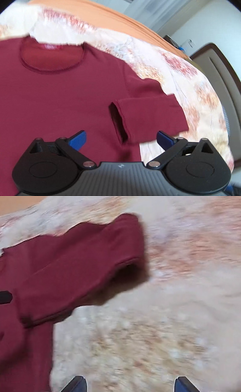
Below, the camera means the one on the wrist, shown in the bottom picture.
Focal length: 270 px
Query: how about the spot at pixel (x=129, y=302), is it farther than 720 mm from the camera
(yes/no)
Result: No
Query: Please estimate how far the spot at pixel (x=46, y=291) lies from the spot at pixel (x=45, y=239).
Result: 13.1 cm
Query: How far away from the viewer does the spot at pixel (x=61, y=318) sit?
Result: 41.9 cm
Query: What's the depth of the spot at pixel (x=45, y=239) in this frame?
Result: 51.5 cm
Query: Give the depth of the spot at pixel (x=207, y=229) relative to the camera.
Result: 39.0 cm
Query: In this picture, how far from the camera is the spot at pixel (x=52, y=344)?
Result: 39.5 cm
